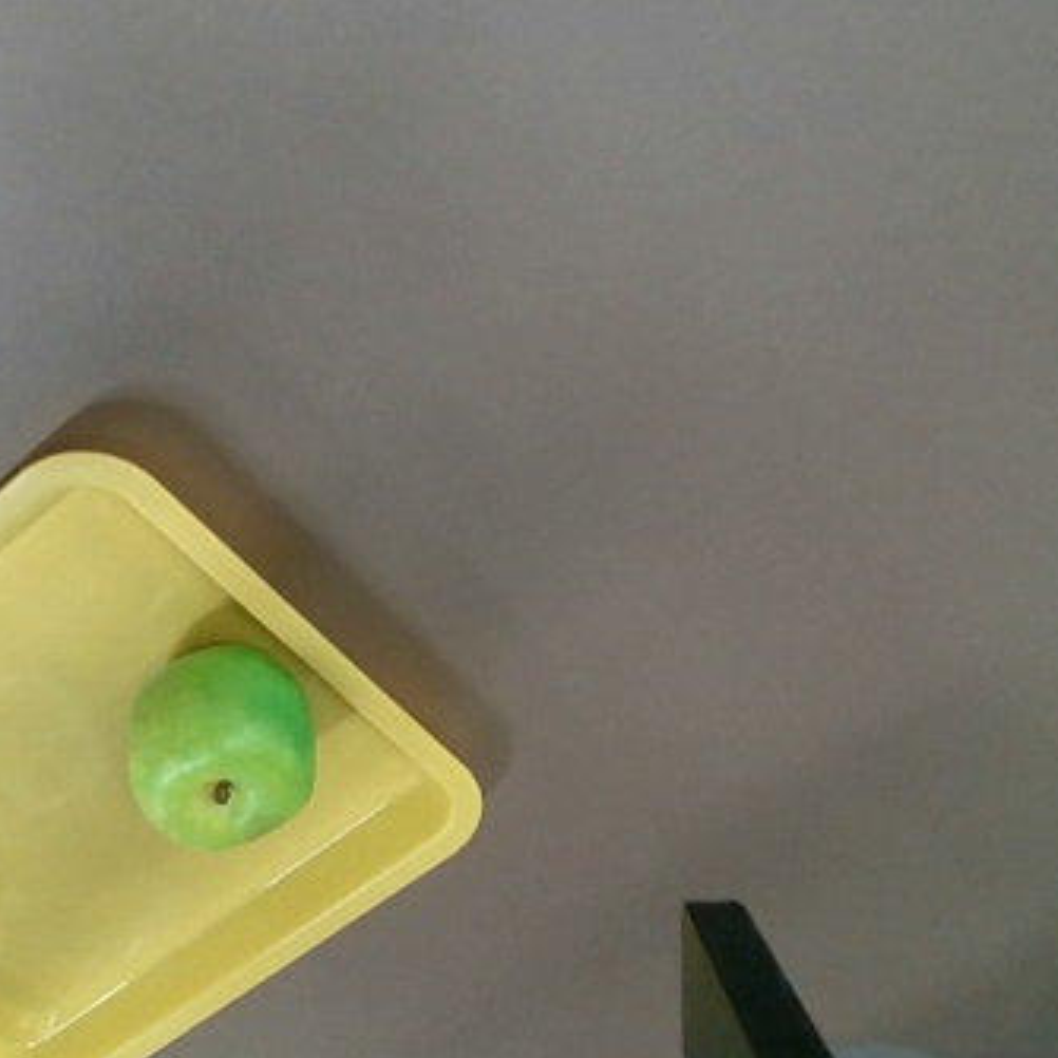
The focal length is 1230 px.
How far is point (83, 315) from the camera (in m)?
0.471
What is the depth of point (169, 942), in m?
0.620
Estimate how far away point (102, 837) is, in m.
0.585
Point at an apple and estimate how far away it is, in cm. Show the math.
Position in the image: (223, 745)
Opposite edges: (189, 653), (250, 837)
Apparent span = sqrt((250 - 189)^2 + (837 - 653)^2) = 194 px
True span ≈ 7.9 cm
Distance = focal length * true span / apparent span = 1230 * 7.9 / 194 = 50.1 cm
